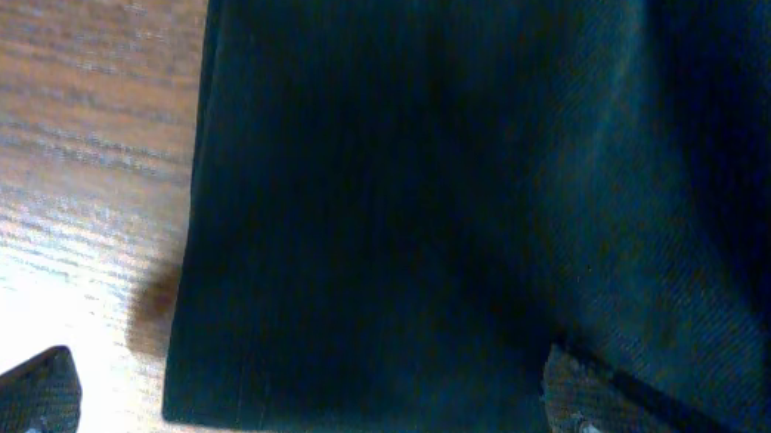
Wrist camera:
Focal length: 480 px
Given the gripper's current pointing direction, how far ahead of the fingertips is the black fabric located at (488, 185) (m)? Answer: ~0.016 metres
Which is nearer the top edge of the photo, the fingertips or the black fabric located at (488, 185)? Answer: the black fabric located at (488, 185)
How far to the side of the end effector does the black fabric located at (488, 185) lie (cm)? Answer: 3.5 centimetres right
